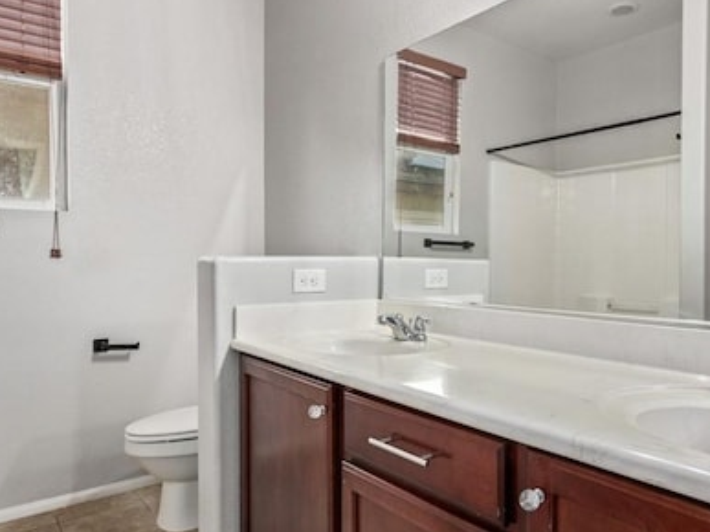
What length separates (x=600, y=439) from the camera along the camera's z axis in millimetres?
759

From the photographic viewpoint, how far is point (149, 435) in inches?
87.2

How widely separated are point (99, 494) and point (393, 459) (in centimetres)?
208

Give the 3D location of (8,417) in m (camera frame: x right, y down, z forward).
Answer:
(-1.42, 0.63, 2.57)

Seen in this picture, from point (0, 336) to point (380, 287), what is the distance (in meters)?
1.59

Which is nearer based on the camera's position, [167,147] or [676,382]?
[676,382]

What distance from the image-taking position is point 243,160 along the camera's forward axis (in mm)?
3109

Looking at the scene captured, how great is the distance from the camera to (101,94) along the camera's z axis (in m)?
2.72

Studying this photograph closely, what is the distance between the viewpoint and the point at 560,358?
1.39 metres

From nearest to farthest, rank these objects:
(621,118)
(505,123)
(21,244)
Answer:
(621,118), (505,123), (21,244)

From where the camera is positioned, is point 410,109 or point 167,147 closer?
point 410,109

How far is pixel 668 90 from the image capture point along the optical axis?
49.4 inches

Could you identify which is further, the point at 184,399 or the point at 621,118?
the point at 184,399

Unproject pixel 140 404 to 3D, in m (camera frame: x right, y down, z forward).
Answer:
(-0.99, 0.65, 2.82)

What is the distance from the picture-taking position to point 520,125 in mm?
1659

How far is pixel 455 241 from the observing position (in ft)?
6.52

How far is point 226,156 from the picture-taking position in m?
3.05

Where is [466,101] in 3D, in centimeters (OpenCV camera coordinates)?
(39, -57, 190)

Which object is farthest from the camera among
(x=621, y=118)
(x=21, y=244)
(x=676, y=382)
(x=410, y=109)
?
(x=21, y=244)

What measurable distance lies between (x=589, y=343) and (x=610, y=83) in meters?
0.69

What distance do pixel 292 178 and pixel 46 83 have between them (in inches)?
43.5

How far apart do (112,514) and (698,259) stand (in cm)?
250

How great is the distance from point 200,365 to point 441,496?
3.74 ft
